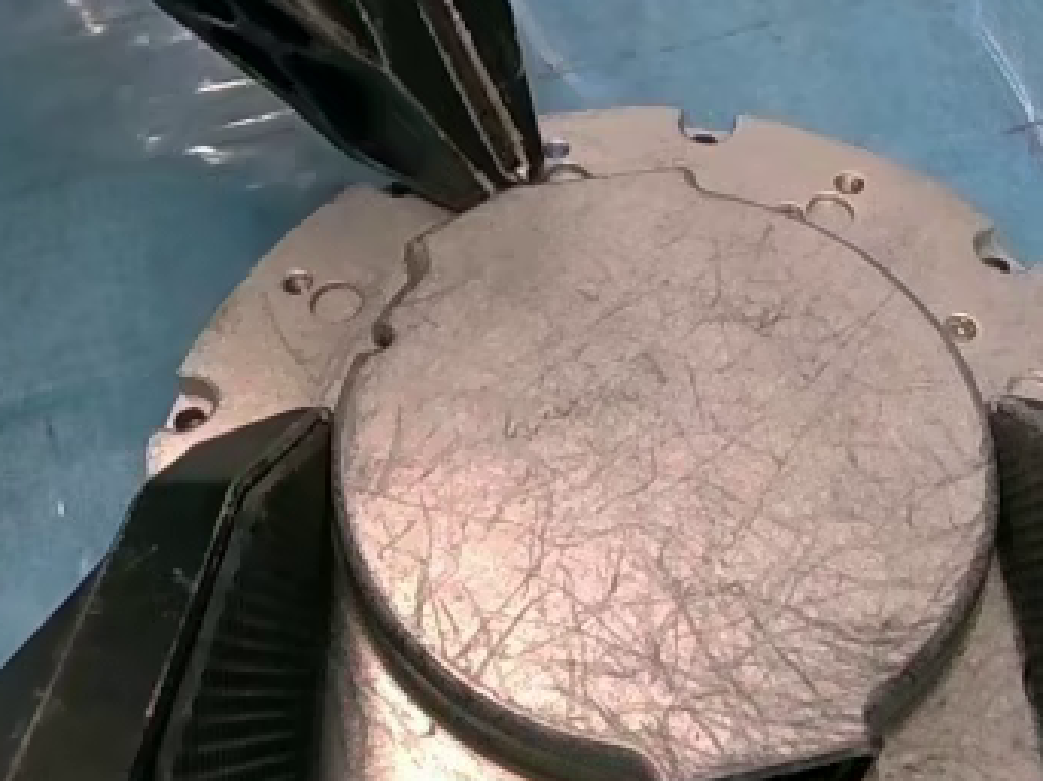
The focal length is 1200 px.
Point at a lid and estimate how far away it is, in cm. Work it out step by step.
Position in the image: (661, 481)
Endpoints: (375, 353), (944, 637)
Apparent size = √((944 − 375)² + (637 − 353)²) = 636 px
True size ≈ 5.0 cm
Distance = focal length × true size ÷ apparent size = 1200 × 5.0 ÷ 636 = 9.4 cm
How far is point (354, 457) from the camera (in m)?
0.10
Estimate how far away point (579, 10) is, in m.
0.20
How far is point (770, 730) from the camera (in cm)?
8.2
